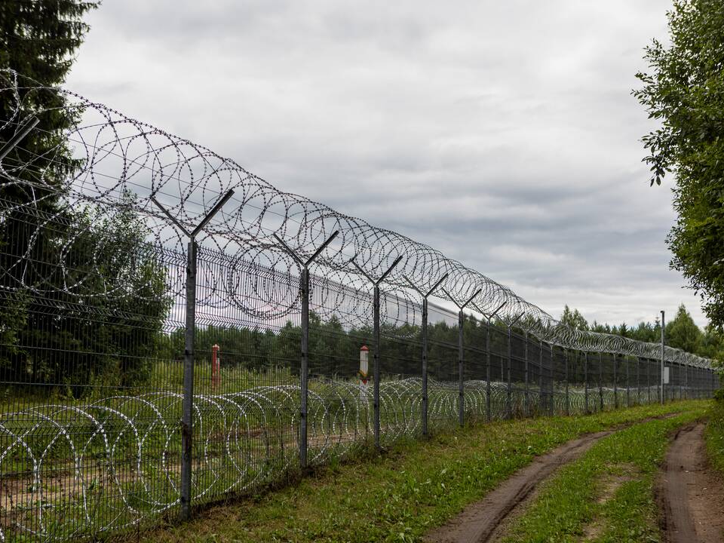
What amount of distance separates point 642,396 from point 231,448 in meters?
33.1

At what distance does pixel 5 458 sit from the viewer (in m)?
5.30

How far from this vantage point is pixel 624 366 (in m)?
36.1

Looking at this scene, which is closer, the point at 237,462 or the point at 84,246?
the point at 84,246

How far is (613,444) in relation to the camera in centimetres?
1480

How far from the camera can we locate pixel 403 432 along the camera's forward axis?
12.8 meters

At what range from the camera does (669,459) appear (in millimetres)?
13850

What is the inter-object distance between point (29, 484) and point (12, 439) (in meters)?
0.38

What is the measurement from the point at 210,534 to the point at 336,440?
3921 millimetres

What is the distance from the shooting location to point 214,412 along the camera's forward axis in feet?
25.1

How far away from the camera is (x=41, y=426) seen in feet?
17.9

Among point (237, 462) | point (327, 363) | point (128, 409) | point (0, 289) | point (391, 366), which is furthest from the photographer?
point (391, 366)

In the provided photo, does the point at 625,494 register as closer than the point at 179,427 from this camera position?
No

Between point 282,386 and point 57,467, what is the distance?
11.9 ft

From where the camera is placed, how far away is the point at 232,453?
799cm

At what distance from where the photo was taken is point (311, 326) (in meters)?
9.91

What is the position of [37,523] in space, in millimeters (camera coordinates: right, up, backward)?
(-2382, -1845, -5576)

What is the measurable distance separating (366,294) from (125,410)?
19.0ft

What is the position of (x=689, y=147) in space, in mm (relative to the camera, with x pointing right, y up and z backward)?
(4006, 1517, -9380)

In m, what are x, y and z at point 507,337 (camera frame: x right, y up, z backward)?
(3.63, -1.65, -19.13)

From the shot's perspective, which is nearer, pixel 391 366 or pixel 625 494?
pixel 625 494

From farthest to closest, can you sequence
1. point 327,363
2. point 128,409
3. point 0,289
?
point 327,363 > point 128,409 > point 0,289

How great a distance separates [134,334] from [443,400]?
30.1 ft
